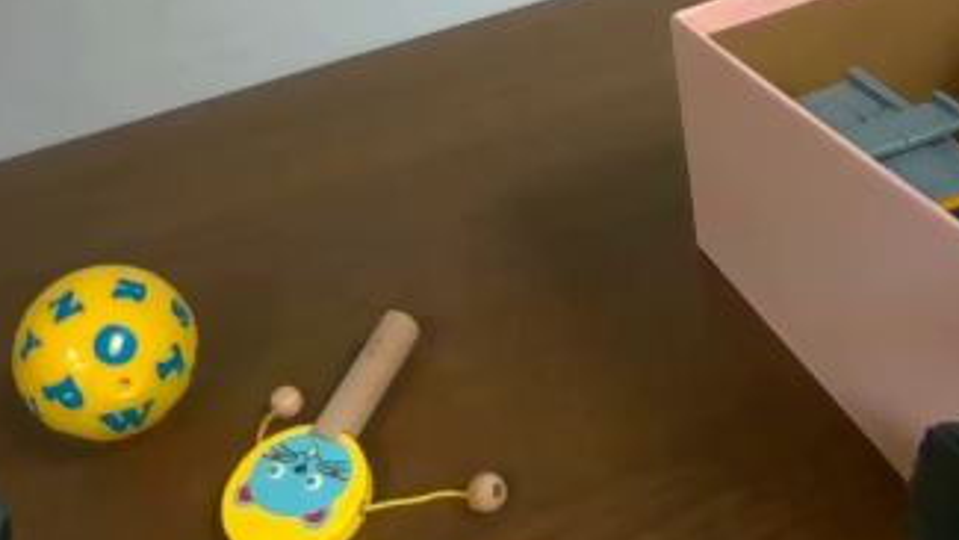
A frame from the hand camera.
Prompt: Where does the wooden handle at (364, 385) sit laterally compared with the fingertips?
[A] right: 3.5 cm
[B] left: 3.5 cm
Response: [B] left: 3.5 cm

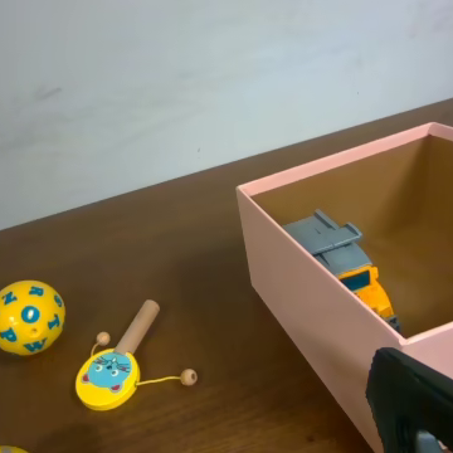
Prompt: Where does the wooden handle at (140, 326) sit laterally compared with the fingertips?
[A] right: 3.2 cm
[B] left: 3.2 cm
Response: [B] left: 3.2 cm

